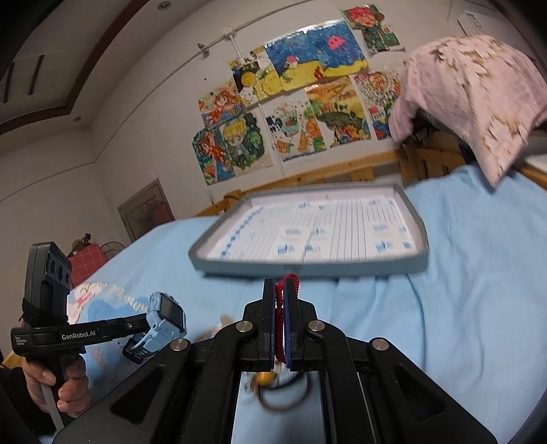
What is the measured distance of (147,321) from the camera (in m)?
0.161

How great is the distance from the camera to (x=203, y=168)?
132.2 centimetres

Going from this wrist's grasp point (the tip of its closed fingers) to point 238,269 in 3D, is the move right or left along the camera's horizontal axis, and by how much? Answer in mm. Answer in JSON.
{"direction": "left", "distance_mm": 52}

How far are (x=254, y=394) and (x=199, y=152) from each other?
1.408 m

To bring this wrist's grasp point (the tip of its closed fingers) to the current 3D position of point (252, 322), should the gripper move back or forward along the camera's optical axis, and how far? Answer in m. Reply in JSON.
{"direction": "back", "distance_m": 0.046}

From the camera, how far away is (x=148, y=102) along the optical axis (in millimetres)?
1236

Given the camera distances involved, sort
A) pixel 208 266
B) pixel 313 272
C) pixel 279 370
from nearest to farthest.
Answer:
pixel 279 370, pixel 313 272, pixel 208 266

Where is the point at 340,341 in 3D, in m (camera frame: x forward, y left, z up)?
(0.065, -0.023, -0.040)

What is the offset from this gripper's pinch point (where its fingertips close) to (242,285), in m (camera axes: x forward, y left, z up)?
(0.170, 0.049, -0.044)

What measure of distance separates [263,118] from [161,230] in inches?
34.57

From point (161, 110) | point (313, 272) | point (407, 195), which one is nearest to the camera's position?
point (313, 272)

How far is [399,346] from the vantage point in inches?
5.17

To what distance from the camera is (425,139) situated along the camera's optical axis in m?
0.638

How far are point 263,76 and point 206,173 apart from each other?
0.733m

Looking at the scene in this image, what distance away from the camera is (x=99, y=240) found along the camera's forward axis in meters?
1.826

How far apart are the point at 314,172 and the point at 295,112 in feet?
1.140

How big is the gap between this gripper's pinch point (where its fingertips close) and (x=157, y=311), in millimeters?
116

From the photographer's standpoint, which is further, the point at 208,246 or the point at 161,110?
the point at 161,110

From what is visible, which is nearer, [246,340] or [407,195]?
[246,340]

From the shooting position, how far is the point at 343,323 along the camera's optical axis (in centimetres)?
18.9

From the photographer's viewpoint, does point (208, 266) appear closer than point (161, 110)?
Yes

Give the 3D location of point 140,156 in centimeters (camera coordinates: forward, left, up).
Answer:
(147.2, 116.7, 64.0)

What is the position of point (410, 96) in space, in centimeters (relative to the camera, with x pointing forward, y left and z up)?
(38.5, -35.6, 35.4)

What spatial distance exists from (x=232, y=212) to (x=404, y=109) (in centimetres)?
69.8

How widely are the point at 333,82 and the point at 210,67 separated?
2.576 ft

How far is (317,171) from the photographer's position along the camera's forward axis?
1.062 m

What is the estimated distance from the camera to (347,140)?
3.220ft
